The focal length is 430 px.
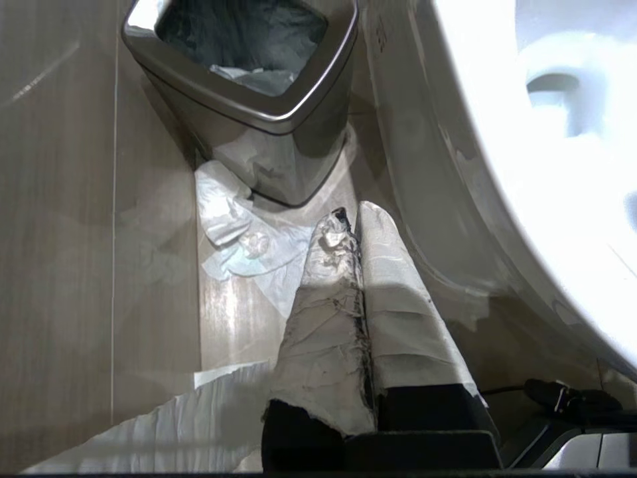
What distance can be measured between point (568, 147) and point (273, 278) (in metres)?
0.45

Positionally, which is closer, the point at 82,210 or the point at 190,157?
the point at 82,210

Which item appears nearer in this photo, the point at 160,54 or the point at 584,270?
the point at 584,270

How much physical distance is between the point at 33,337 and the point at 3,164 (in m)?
0.13

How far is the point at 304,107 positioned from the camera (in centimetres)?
46.8

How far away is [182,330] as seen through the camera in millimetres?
627

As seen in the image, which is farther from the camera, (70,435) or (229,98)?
(229,98)

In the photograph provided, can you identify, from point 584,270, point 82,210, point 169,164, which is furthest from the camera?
point 169,164

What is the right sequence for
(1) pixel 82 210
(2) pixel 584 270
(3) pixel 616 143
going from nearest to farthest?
(2) pixel 584 270
(1) pixel 82 210
(3) pixel 616 143

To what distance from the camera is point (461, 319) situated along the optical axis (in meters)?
0.70

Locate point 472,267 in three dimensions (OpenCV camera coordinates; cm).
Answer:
(24.3, 4.4, 68.7)

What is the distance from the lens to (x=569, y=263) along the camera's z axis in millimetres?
291

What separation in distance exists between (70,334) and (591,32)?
24.17 inches

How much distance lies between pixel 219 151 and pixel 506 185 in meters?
0.46

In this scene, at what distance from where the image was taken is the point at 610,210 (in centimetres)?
46.1

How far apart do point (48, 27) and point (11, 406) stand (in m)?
0.31

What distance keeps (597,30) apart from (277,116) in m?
0.37

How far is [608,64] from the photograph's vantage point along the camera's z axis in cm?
50.3

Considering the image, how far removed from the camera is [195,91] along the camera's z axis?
471 mm

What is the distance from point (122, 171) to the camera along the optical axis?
0.49 metres

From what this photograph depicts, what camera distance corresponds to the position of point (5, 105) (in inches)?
12.11

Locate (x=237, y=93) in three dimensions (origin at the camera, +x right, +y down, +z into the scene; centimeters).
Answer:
(-8.7, -15.6, 46.7)

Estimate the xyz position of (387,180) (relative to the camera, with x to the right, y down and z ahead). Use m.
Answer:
(0.120, -0.101, 0.761)
